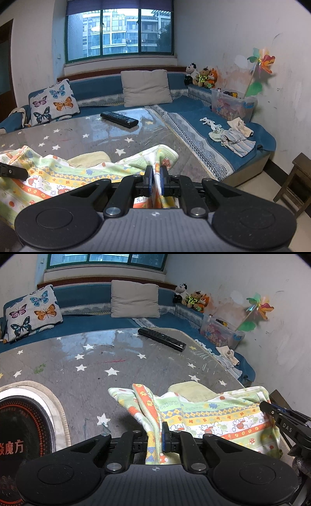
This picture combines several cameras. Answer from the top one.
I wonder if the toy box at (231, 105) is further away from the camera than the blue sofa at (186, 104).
No.
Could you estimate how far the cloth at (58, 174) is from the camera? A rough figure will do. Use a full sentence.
From where the picture was taken, the cloth at (58, 174) is about 18 cm away.
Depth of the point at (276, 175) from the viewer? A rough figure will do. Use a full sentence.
The camera's distance to the point at (276, 175) comes out to 93 cm.
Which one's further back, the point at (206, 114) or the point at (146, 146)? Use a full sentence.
Of the point at (206, 114) and the point at (146, 146), the more distant from the viewpoint is the point at (206, 114).
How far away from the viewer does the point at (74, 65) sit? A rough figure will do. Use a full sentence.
The photo places the point at (74, 65) at a depth of 197 cm.
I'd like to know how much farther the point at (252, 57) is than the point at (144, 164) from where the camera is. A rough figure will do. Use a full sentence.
The camera's distance to the point at (252, 57) is greater than its distance to the point at (144, 164) by 72 cm.
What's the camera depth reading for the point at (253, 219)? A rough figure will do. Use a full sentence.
The camera depth at the point at (253, 219) is 4 cm.
